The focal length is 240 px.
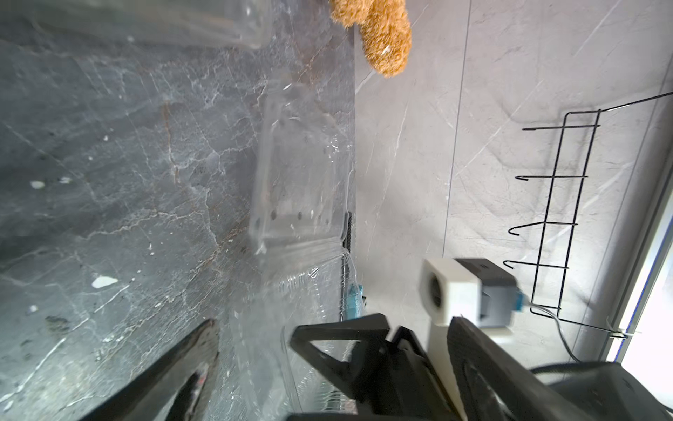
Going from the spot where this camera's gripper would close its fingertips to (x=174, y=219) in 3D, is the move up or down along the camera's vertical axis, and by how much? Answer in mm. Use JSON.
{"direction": "up", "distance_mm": 41}

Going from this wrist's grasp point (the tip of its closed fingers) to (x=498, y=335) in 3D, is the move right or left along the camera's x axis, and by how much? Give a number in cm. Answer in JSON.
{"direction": "right", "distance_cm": 8.4}

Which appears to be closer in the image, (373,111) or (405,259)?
(373,111)

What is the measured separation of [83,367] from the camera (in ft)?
0.341

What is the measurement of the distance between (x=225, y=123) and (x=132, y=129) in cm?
5.8

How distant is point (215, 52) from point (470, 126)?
16.61 inches

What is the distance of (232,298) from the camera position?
183 millimetres

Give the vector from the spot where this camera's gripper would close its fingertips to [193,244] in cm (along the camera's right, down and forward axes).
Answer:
(-8.9, -2.5, 5.2)

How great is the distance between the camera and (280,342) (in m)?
0.253

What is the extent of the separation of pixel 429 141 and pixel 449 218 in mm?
152

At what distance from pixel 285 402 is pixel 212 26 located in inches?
13.74

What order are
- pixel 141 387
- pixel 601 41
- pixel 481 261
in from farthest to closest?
pixel 601 41 → pixel 481 261 → pixel 141 387

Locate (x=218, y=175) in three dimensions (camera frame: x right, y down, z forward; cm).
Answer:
(-8.0, -1.7, 16.1)

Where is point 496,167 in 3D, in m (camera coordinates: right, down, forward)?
(0.292, -0.058, 0.425)

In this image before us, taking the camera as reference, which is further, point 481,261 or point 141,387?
point 481,261

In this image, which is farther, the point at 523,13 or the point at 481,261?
the point at 523,13

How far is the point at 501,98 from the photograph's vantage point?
1.291ft

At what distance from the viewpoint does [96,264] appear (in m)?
0.105

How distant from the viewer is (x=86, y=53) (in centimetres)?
9.6

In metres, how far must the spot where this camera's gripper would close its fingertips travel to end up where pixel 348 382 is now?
0.110

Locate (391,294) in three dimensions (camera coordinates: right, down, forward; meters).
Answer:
(0.140, 0.218, 0.592)

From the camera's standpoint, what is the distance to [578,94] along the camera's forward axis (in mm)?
354

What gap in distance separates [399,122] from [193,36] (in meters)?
0.394

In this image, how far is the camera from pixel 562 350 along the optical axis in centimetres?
47.3

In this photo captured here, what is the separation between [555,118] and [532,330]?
1.278ft

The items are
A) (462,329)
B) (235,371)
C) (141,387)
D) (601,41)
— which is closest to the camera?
(141,387)

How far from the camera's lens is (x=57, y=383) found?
0.097 m
